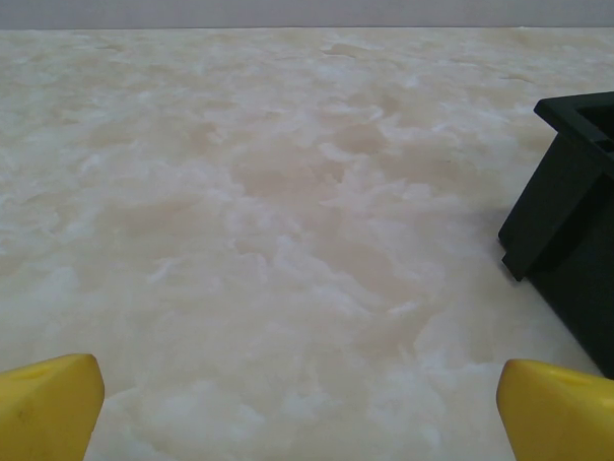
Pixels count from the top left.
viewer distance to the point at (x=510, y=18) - 43 centimeters
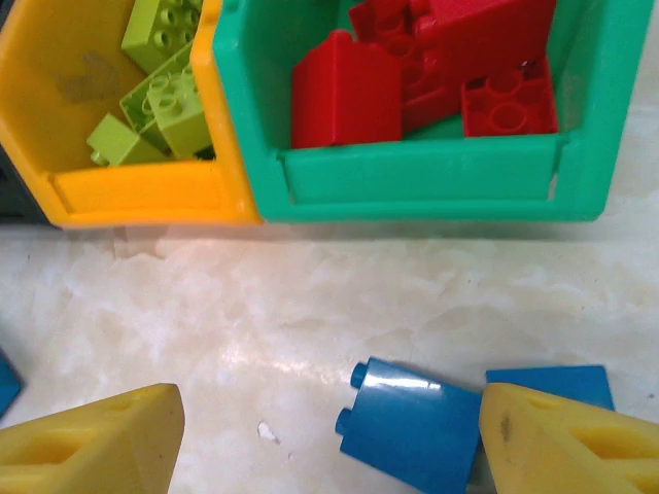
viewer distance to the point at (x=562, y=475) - 6 centimeters
